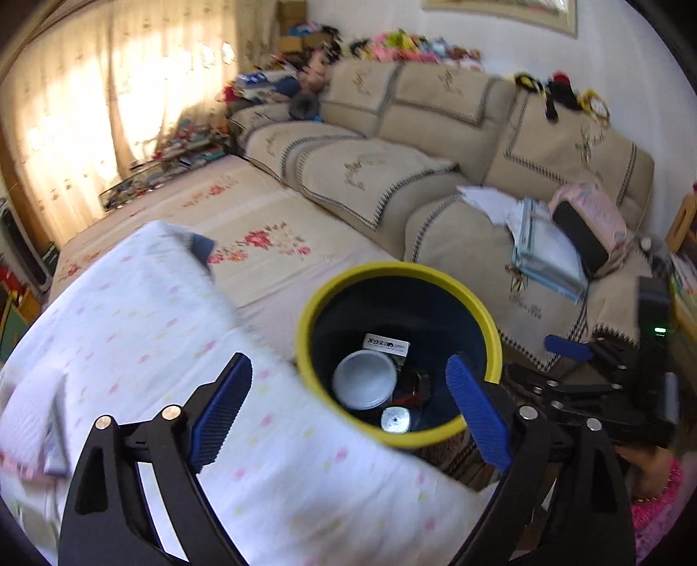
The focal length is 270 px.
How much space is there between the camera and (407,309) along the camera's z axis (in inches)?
15.51

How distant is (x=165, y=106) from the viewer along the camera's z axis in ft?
5.280

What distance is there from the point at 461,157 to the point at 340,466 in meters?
1.371

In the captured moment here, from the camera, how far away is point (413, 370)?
41.7cm

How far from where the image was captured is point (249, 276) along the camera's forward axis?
1.016 metres

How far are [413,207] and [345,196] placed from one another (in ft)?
1.027

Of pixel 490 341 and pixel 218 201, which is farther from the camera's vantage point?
pixel 218 201

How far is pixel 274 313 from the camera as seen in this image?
0.892 metres

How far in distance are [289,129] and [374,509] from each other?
1824 millimetres

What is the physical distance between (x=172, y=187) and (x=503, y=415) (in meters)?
2.296

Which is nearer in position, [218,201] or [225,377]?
[225,377]

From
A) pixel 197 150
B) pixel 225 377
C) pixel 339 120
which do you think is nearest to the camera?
pixel 225 377

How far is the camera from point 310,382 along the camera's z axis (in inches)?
9.63

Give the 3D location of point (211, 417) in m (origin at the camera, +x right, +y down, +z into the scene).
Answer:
(-0.043, 0.042, 0.071)

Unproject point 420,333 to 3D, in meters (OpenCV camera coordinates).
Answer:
(0.117, 0.073, 0.405)

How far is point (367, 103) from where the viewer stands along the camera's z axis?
4.768ft

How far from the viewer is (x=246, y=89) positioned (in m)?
1.576
